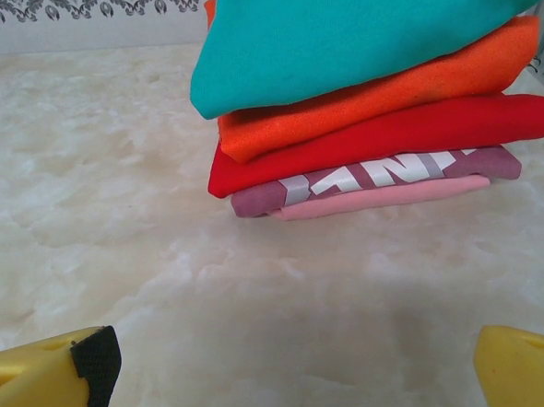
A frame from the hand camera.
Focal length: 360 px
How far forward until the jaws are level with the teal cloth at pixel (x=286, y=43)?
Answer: Still 10.8 cm.
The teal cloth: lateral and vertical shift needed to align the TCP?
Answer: 0.4 cm to the left and 6.9 cm up, roughly.
